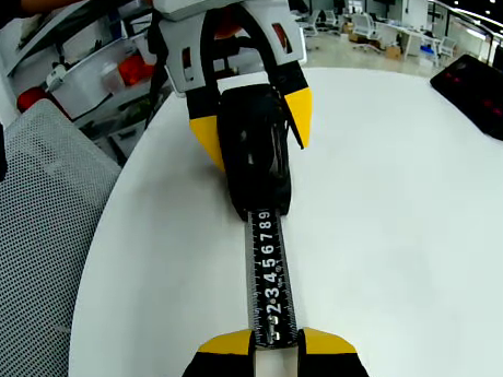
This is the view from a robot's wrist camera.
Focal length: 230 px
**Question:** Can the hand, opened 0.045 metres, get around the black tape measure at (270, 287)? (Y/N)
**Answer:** Y

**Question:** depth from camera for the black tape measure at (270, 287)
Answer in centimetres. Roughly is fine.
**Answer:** 13 centimetres

